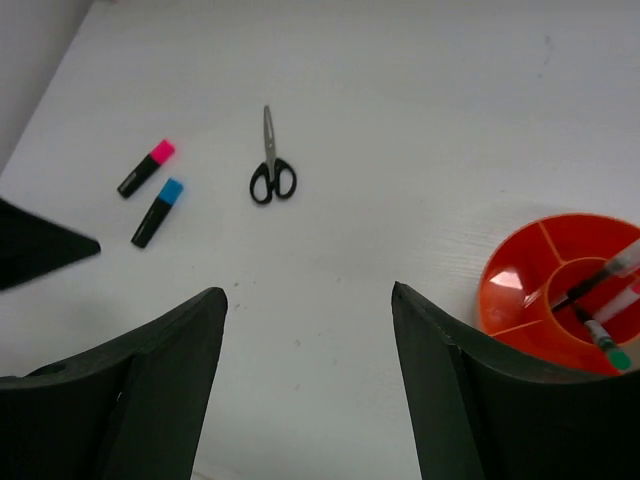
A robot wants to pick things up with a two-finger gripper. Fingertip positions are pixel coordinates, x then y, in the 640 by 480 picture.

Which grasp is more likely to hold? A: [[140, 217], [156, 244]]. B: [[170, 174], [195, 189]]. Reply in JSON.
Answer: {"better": "A", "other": "slips"}

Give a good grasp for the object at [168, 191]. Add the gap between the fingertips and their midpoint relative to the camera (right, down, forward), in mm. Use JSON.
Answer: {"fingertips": [[149, 202], [172, 223]], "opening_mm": 58, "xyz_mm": [-225, -42, 549]}

